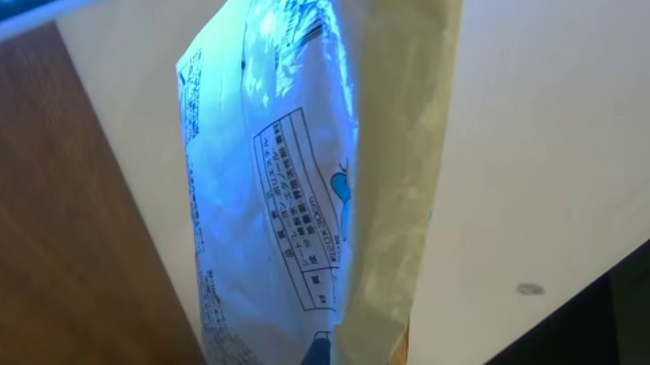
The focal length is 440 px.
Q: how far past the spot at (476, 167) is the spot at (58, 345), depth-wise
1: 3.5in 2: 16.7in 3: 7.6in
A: 1
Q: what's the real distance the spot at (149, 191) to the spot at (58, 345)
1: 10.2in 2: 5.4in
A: 2
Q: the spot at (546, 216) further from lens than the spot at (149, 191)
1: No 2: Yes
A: 1
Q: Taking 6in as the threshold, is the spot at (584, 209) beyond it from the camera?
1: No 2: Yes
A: 2
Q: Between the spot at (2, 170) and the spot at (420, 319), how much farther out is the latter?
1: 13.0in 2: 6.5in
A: 2
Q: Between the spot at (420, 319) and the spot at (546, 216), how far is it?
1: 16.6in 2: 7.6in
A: 2
